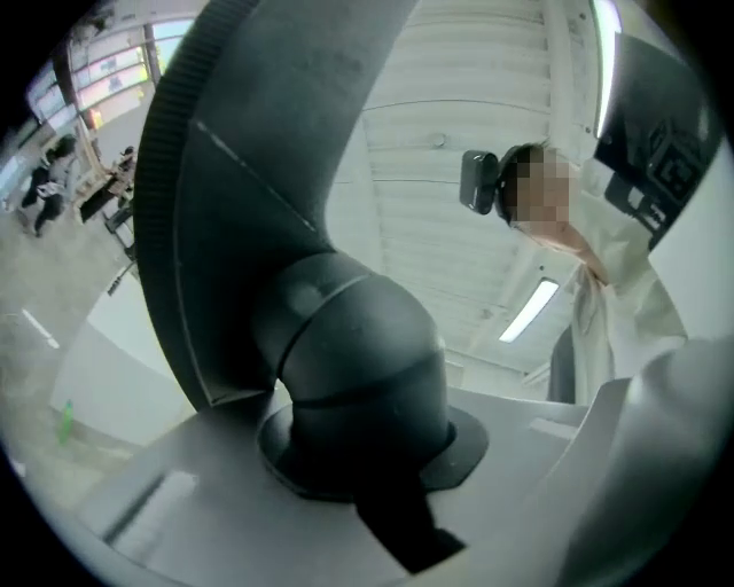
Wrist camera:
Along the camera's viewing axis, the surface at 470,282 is 1.991 m out.
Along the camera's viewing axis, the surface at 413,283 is 2.547 m out.
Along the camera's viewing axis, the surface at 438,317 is 2.749 m out.
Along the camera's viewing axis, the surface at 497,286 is 1.807 m out.
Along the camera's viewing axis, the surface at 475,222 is 1.495 m out.
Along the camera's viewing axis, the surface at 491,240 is 1.516 m out.
